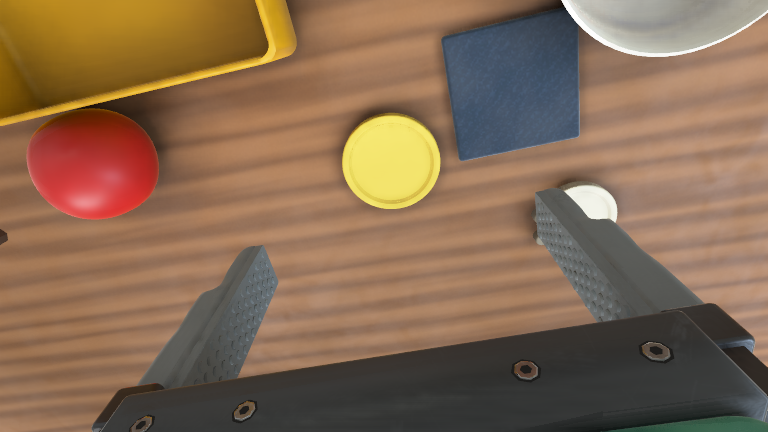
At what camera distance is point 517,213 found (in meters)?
0.328

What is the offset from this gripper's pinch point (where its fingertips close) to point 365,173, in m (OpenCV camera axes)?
(-0.020, -0.042, 0.141)

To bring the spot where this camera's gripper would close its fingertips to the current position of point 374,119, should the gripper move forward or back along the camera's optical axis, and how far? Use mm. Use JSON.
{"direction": "forward", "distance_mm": 121}

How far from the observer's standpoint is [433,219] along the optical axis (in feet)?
1.088

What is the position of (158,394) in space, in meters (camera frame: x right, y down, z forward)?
(-0.046, 0.036, 0.081)

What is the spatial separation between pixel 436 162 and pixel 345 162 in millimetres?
68

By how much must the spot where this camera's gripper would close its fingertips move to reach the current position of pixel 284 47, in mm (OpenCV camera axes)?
(-66, -111, 75)

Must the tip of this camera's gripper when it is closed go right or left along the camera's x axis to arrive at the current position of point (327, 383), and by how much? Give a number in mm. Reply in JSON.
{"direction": "left", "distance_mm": 17}

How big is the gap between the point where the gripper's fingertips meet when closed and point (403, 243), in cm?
17.9

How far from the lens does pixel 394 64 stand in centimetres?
27.9

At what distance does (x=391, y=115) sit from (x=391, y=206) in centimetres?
7.1

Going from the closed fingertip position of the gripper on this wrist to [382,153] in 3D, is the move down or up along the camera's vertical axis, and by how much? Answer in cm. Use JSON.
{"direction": "up", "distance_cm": 5.7}

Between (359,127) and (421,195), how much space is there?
0.232 feet

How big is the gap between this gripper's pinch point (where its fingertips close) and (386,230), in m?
0.173

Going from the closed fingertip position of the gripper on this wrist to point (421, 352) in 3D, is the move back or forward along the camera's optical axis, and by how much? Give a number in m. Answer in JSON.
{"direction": "back", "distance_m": 0.089}

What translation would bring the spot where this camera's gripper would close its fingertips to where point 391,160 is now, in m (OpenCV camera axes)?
(0.000, -0.052, 0.136)

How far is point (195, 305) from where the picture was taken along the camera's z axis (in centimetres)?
13.3

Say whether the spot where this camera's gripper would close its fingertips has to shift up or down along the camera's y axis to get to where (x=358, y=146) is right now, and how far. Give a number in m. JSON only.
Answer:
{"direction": "up", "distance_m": 0.061}

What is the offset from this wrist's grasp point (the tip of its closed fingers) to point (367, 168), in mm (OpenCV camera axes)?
(-19, -46, 139)

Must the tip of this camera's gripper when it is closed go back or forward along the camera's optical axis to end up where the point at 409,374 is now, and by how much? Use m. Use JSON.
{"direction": "back", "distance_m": 0.093}
